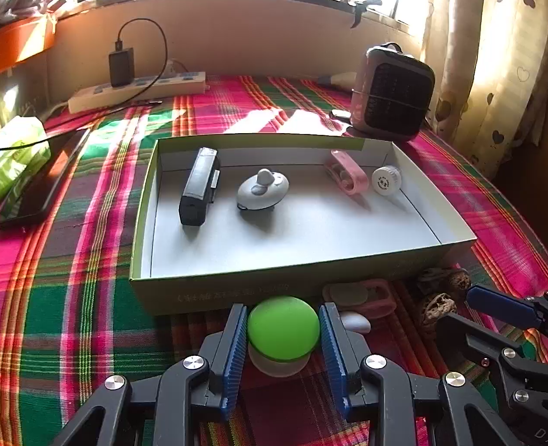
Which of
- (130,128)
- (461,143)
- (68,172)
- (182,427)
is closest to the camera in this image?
(182,427)

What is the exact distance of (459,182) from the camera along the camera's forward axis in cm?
31.7

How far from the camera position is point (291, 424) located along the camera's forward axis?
0.103m

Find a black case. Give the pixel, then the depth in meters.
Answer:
(199, 186), 0.177 meters

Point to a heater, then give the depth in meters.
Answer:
(392, 93), 0.307 meters

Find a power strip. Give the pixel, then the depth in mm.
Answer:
(134, 88), 359 mm

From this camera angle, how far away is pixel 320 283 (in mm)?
144

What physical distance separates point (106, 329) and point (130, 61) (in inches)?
17.08

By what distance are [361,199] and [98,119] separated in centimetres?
38.0

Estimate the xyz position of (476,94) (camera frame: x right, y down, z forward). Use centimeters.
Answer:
(62.7, -42.2, 58.9)

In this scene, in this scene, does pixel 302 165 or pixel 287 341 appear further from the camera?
pixel 302 165

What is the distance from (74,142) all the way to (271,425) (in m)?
0.339

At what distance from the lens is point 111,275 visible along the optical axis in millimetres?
150

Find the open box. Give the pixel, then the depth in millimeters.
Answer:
(297, 282), 138 millimeters

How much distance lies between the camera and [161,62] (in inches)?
17.81

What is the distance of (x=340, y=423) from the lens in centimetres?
10.5

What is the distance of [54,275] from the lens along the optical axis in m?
0.140

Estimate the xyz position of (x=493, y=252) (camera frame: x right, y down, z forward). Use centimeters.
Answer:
(23.8, 2.7, 21.8)

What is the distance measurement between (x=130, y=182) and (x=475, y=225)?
36.5 cm

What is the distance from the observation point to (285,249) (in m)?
0.182

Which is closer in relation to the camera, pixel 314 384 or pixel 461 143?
pixel 314 384

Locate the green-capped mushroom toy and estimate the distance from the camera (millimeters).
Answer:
[283, 328], 111 millimeters
